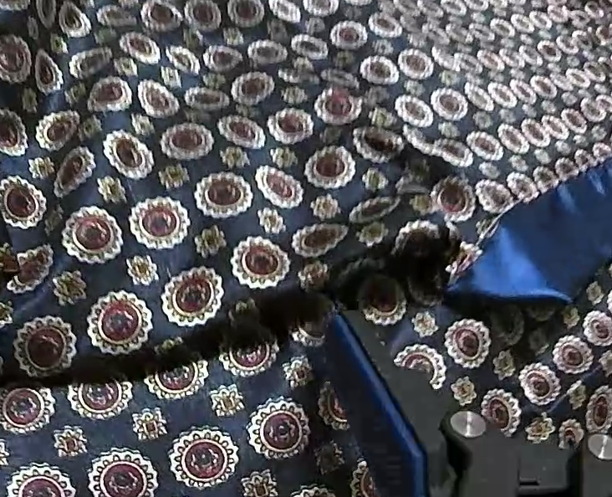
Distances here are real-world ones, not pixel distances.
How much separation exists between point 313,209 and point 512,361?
0.265ft

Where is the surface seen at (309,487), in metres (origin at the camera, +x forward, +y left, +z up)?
(0.121, -0.004, -0.059)

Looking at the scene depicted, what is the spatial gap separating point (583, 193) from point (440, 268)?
9.2 centimetres

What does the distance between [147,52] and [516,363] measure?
0.17 metres

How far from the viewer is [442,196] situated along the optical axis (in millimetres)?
168

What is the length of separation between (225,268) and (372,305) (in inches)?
1.75

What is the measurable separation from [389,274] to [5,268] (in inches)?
4.20

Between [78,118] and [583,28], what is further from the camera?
[583,28]

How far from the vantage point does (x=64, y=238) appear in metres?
0.13

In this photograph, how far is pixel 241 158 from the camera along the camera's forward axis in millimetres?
160

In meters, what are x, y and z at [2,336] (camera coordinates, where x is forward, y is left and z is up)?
(0.112, 0.073, -0.024)

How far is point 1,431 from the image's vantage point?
106 millimetres

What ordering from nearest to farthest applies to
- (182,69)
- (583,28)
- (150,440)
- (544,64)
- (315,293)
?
(150,440)
(315,293)
(182,69)
(544,64)
(583,28)

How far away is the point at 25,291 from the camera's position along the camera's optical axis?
11.9 cm

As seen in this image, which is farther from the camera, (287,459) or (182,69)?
(182,69)

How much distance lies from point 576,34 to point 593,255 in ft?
0.57

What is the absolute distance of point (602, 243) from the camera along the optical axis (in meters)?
0.19

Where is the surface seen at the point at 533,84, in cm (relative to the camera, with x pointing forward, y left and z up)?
(23.3, -11.8, 7.5)

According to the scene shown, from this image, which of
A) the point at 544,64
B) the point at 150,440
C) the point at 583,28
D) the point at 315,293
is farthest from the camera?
the point at 583,28

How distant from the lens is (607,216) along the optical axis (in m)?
0.20

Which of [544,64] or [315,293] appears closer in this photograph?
[315,293]

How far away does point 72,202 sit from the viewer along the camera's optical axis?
0.13m

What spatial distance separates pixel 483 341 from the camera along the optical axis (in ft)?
0.51
